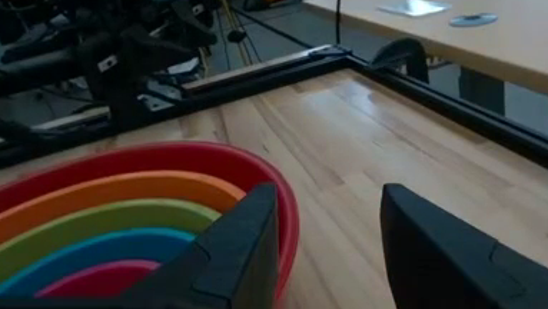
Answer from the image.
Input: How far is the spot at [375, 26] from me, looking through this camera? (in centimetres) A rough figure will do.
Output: 78 cm
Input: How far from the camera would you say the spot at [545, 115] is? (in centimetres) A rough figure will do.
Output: 49 cm
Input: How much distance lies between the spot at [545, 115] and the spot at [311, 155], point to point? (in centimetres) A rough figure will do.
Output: 26 cm
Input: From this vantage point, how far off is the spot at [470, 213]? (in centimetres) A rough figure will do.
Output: 37 cm
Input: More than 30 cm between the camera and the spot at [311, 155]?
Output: yes
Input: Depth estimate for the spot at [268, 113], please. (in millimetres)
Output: 656 mm
